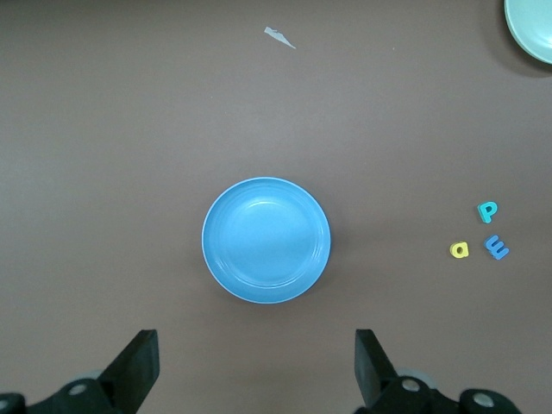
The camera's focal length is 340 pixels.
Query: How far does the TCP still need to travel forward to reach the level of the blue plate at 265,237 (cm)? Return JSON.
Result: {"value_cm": 36.7}
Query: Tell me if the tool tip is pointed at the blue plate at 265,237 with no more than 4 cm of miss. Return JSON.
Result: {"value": true}
